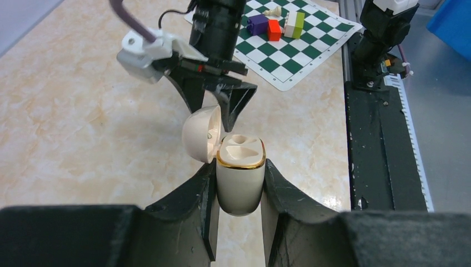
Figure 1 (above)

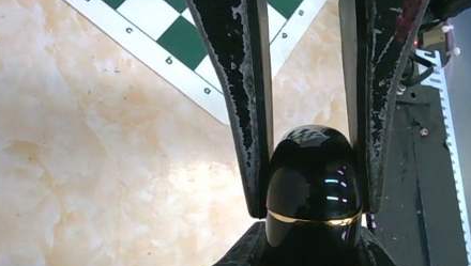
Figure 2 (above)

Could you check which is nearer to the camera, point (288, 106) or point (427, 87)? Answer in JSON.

{"value": "point (288, 106)"}

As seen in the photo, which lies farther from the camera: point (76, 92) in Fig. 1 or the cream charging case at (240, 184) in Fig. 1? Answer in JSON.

{"value": "point (76, 92) in Fig. 1"}

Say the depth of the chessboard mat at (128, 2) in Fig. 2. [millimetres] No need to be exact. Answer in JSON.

{"value_mm": 398}

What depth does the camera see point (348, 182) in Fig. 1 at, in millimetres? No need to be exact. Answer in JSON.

{"value_mm": 399}

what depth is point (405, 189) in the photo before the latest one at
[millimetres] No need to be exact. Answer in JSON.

{"value_mm": 393}

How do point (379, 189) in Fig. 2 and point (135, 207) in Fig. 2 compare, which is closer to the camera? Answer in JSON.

{"value": "point (379, 189) in Fig. 2"}

